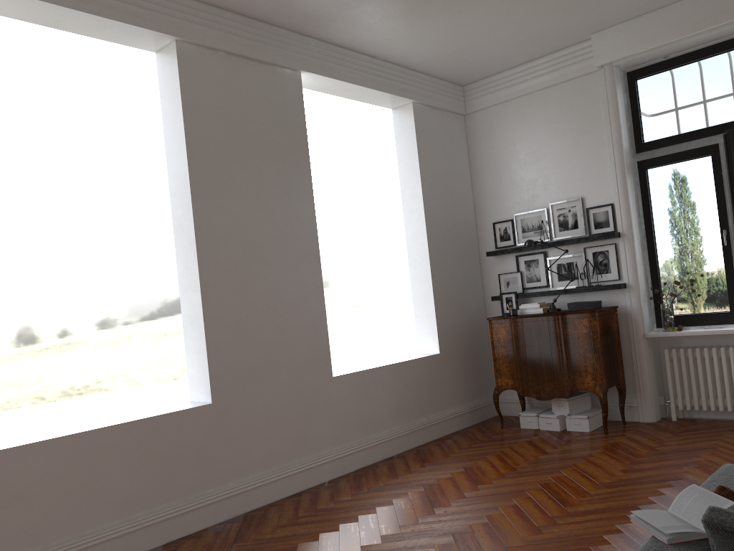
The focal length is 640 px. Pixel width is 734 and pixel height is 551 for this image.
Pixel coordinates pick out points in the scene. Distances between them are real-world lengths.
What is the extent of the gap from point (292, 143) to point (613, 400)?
4.20 metres

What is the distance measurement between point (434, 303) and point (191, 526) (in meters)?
3.47

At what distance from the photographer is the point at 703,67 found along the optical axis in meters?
6.20

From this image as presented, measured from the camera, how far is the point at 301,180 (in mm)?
5665

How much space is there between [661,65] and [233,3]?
4.27m

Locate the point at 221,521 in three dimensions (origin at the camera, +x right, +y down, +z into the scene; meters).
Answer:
(-1.08, 1.73, 4.72)

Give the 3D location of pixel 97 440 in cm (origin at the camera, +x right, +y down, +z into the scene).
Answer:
(-175, 98, 412)

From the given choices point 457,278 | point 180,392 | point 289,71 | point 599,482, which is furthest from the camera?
point 180,392

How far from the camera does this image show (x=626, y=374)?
6.59 meters

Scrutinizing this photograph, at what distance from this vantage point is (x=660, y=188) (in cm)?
653

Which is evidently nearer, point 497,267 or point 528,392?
point 528,392

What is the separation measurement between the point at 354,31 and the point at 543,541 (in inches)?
178

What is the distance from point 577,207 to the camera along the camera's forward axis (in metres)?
6.81

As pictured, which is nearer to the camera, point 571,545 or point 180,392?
point 571,545

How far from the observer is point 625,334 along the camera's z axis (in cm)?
657

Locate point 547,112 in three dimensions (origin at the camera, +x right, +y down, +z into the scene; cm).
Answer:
(199, -194, 701)

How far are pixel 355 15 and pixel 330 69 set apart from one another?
631 mm

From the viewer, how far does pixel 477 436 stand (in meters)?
6.63

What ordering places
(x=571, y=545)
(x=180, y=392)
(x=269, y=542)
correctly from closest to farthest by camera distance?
(x=571, y=545)
(x=269, y=542)
(x=180, y=392)

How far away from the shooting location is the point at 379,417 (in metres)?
6.12

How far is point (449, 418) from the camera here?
6901mm

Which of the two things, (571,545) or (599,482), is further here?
(599,482)

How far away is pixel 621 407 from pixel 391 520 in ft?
10.6
